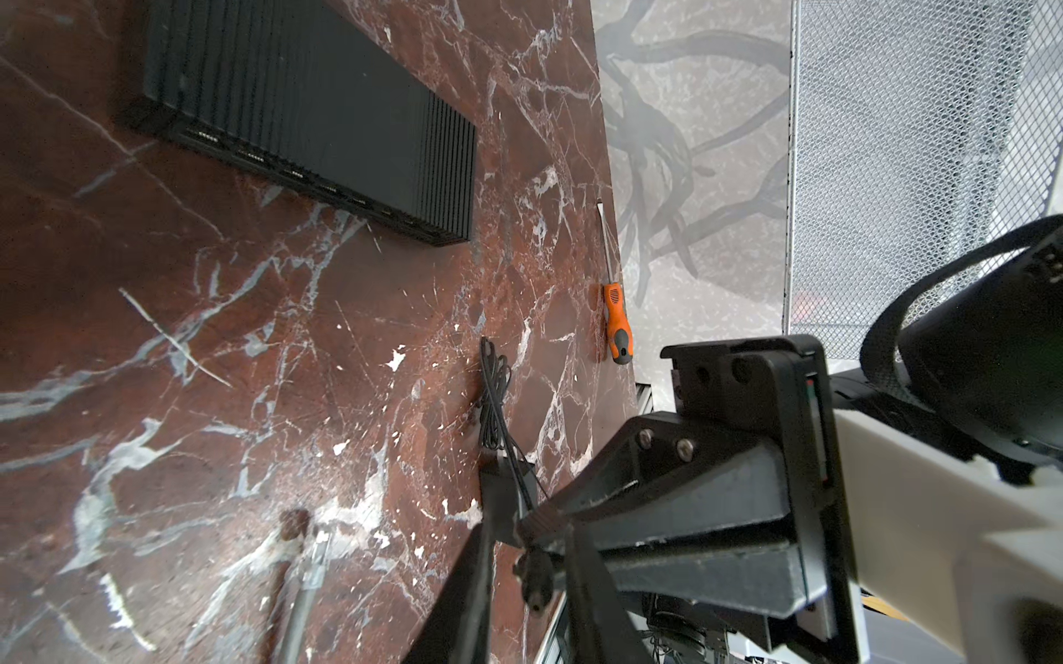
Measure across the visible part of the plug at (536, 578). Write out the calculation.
Real size ≈ 1.5 cm
Opposite edges: (528, 551), (546, 608)
Size in pixels = √((546 − 528)² + (608 − 551)²) = 60 px
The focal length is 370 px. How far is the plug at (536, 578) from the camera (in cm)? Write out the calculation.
Depth = focal length × real size ÷ size in pixels = 370 × 1.5 ÷ 60 = 9.2 cm
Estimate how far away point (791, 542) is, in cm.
11.1
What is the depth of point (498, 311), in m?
0.291
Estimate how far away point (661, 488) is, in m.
0.111
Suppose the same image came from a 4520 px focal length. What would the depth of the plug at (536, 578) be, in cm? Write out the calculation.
Depth = focal length × real size ÷ size in pixels = 4520 × 1.5 ÷ 60 = 113.0 cm
